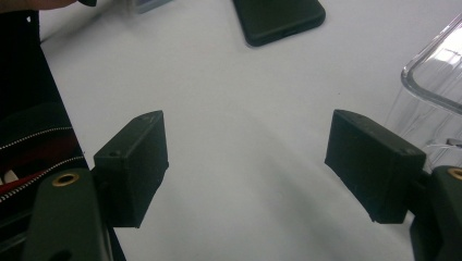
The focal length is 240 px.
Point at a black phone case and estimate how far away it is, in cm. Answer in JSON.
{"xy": [275, 19], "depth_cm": 23.0}
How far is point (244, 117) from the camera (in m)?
0.188
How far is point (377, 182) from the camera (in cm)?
7.6
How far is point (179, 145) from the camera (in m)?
0.192
